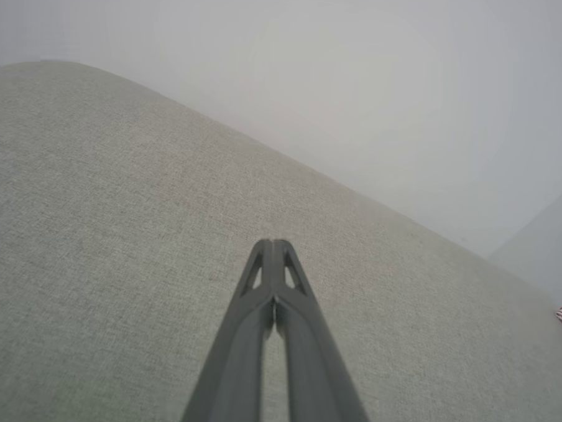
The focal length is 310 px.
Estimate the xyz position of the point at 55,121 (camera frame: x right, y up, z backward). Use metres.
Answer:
(-0.214, 0.085, -0.277)

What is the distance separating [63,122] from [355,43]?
467 millimetres

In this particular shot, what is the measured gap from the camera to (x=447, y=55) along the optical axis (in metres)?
0.527

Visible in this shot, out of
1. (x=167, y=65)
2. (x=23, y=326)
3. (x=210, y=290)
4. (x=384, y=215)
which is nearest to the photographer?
(x=23, y=326)

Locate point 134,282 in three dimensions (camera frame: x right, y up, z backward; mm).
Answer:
(-95, -46, -198)

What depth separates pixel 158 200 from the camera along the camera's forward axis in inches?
10.00

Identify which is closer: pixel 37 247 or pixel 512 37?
pixel 37 247

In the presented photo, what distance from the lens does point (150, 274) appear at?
20.6cm

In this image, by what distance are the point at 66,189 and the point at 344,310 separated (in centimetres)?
23.5

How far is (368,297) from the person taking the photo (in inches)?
10.76

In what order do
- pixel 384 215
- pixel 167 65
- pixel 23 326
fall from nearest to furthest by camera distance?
pixel 23 326 < pixel 384 215 < pixel 167 65

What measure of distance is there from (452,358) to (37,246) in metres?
0.327

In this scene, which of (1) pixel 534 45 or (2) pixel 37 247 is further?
(1) pixel 534 45

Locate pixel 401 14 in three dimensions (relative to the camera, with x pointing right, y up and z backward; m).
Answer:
(0.203, 0.330, -0.491)

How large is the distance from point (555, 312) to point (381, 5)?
535 mm

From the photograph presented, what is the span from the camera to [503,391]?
264mm

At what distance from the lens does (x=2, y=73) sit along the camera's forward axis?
309mm

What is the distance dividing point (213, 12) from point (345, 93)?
0.277m

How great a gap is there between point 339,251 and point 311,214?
0.168 feet

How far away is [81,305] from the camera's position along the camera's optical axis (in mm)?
176

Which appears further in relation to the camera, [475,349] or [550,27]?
[550,27]

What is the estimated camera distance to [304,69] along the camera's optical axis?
0.554 metres

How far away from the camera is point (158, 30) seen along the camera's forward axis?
52.3cm
